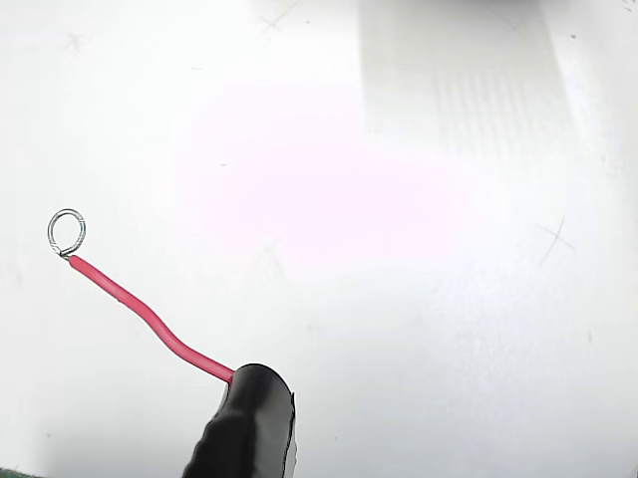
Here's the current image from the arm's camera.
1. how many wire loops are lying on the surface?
There is one wire loop.
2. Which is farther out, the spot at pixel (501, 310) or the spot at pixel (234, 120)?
The spot at pixel (234, 120).
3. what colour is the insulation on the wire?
pinkish red
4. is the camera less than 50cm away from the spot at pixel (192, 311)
Yes.
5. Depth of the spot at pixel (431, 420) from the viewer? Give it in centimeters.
22.9cm.
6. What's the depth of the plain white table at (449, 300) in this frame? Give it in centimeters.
24.6cm.
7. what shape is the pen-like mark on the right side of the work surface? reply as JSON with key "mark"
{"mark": "thin cross"}
